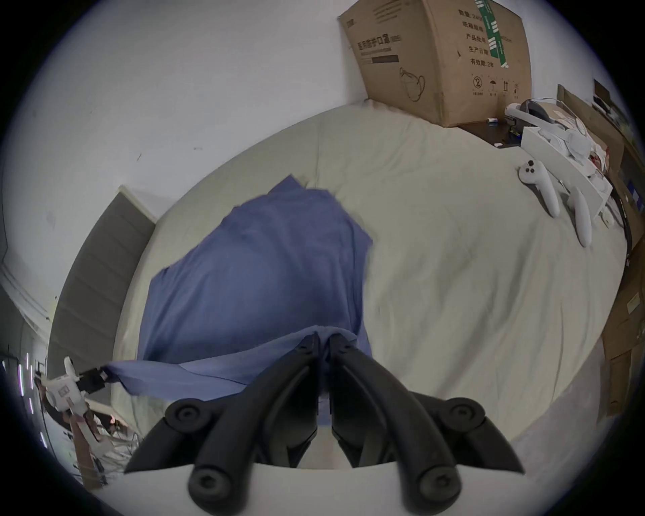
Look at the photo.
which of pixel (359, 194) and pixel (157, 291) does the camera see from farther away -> Pixel (157, 291).
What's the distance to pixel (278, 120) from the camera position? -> 0.768m.
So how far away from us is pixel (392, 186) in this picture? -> 0.310m.
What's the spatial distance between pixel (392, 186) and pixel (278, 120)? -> 0.796m.
